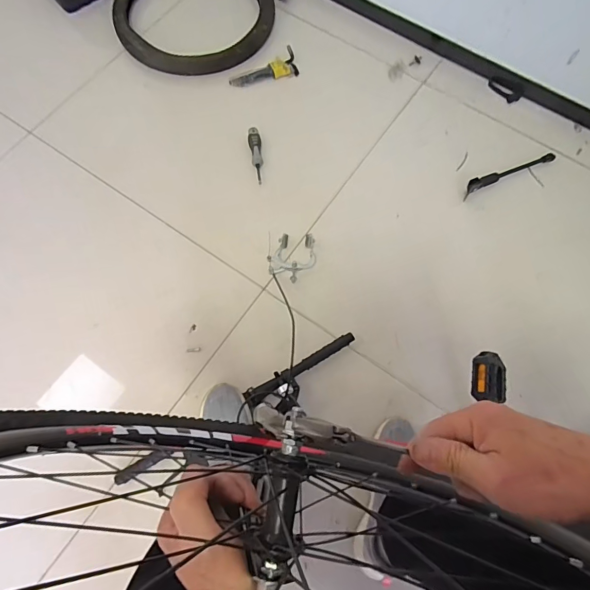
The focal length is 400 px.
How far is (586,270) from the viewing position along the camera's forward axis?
967 mm

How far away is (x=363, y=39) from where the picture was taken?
3.763 feet

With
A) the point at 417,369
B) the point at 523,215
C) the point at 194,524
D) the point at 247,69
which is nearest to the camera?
the point at 194,524

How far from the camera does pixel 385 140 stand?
1.069 metres

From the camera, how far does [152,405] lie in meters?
0.871

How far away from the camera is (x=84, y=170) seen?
102.5 centimetres

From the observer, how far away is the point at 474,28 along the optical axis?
1.051 metres

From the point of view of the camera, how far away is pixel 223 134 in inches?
41.22

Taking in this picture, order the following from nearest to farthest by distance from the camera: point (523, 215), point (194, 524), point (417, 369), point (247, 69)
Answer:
point (194, 524) < point (417, 369) < point (523, 215) < point (247, 69)

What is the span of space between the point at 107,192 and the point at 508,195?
3.385 ft

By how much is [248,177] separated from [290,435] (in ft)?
2.752

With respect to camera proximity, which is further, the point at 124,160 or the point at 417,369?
the point at 124,160

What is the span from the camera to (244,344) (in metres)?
0.909

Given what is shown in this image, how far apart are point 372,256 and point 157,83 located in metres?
0.766

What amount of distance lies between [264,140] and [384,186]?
0.341 meters

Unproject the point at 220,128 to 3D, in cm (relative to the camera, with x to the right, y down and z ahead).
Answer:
(-19.8, -44.2, 105.3)

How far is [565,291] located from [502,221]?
0.223 m

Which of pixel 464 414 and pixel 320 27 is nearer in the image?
pixel 464 414

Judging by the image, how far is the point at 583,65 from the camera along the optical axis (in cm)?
98.2

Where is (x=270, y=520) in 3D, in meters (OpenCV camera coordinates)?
(-0.018, 0.165, 0.288)

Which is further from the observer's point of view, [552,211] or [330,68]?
[330,68]

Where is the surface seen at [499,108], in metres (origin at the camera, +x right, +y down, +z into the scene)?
(0.568, -0.518, 1.096)

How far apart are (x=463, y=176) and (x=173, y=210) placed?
0.763 m
